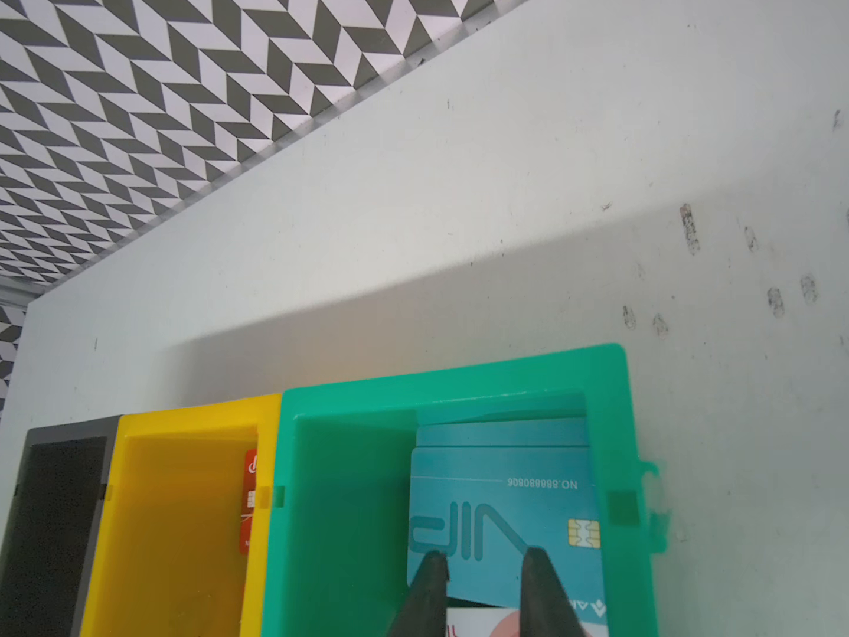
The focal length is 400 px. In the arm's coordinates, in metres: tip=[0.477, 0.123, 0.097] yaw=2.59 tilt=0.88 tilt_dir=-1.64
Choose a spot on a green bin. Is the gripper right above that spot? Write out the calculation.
Green bin: at (344, 529)
Going straight down, the gripper lands at: (548, 538)
Offset right in the picture ≈ -0.067 m
Offset up in the picture ≈ 0.001 m
Picture right, in the arm's axes = (cos(yaw), sin(yaw)) = (cos(2.59), sin(2.59)) = (-0.852, 0.524)
Picture up, in the arm's axes = (-sin(yaw), cos(yaw)) = (-0.524, -0.852)
Move = offset right * picture right + offset up * picture up = -0.067 * (-0.852, 0.524) + 0.001 * (-0.524, -0.852) = (0.057, -0.036) m
Goal = tip + move = (0.477, 0.123) + (0.057, -0.036) = (0.534, 0.087) m
Distance to move = sqrt(0.057^2 + (-0.036)^2) = 0.067 m
Lined up (within 0.02 m)? 0.067 >= 0.02, so no
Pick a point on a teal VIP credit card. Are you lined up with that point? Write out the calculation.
Teal VIP credit card: at (505, 504)
Going straight down, the gripper lands at: (548, 538)
Offset right in the picture ≈ -0.017 m
Offset up in the picture ≈ 0.010 m
Picture right, in the arm's axes = (cos(yaw), sin(yaw)) = (cos(2.59), sin(2.59)) = (-0.852, 0.524)
Picture up, in the arm's axes = (-sin(yaw), cos(yaw)) = (-0.524, -0.852)
Move = offset right * picture right + offset up * picture up = -0.017 * (-0.852, 0.524) + 0.010 * (-0.524, -0.852) = (0.009, -0.017) m
Goal = tip + move = (0.477, 0.123) + (0.009, -0.017) = (0.486, 0.106) m
Distance to move = sqrt(0.009^2 + (-0.017)^2) = 0.019 m
Lined up (within 0.02 m)? 0.019 < 0.02, so yes
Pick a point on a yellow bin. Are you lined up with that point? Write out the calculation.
Yellow bin: at (174, 529)
Going straight down, the gripper lands at: (548, 538)
Offset right in the picture ≈ -0.183 m
Offset up in the picture ≈ -0.007 m, ignoring height (the point only appears above the landing spot because of the viewpoint)
Picture right, in the arm's axes = (cos(yaw), sin(yaw)) = (cos(2.59), sin(2.59)) = (-0.852, 0.524)
Picture up, in the arm's axes = (-sin(yaw), cos(yaw)) = (-0.524, -0.852)
Move = offset right * picture right + offset up * picture up = -0.183 * (-0.852, 0.524) + (-0.007) * (-0.524, -0.852) = (0.160, -0.090) m
Goal = tip + move = (0.477, 0.123) + (0.160, -0.090) = (0.637, 0.033) m
Distance to move = sqrt(0.160^2 + (-0.090)^2) = 0.184 m
Lined up (within 0.02 m)? 0.184 >= 0.02, so no
